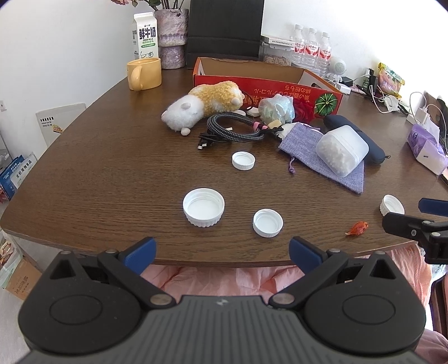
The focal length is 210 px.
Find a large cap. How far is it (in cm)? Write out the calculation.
Pixel: (203, 206)
Endpoints: (182, 207), (224, 207)
Size in the image = 224 - 182 = 42 px
Real size ≈ 4.1 cm
Depth = focal length * real size / size in the image = 210 * 4.1 / 42 = 20.5 cm
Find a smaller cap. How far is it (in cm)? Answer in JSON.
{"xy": [267, 223], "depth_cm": 20.5}
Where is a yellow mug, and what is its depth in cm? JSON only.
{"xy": [144, 73], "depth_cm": 45.3}
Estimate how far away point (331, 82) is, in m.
0.664
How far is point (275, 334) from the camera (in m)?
0.043
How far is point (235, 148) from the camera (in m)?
0.302
